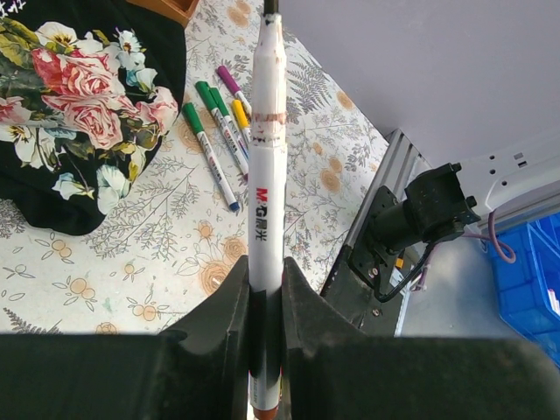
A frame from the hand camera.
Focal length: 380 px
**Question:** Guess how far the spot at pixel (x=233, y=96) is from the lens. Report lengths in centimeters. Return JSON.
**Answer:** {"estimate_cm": 51.0}

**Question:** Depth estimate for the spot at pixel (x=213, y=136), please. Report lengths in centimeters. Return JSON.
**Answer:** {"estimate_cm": 45.6}

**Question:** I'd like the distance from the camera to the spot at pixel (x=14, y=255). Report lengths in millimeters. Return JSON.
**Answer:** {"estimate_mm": 274}

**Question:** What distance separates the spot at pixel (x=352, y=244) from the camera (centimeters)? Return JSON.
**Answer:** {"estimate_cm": 52.9}

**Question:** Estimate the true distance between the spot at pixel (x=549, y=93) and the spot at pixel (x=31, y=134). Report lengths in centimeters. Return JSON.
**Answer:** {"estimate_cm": 77.0}

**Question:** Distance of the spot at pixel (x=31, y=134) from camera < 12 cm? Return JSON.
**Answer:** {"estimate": false}

